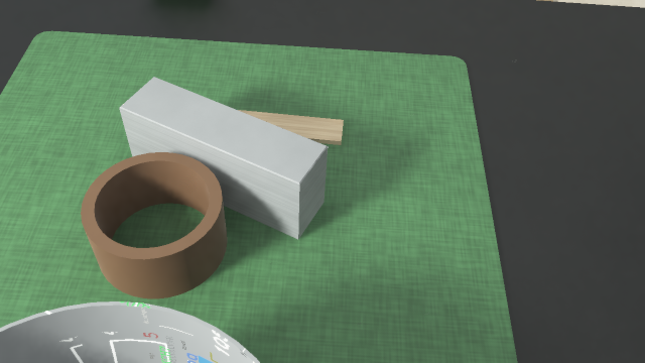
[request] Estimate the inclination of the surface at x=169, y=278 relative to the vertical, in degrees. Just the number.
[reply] 0
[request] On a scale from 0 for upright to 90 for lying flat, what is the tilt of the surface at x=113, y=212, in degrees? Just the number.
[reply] 0
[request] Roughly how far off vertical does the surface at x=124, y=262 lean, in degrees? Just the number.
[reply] 1
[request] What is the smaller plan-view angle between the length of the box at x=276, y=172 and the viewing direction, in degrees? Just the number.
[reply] 65
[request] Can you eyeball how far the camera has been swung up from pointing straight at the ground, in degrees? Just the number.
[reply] 41
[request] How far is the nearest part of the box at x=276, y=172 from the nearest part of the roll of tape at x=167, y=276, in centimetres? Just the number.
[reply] 0.4
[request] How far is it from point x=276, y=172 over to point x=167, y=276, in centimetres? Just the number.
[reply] 9.9
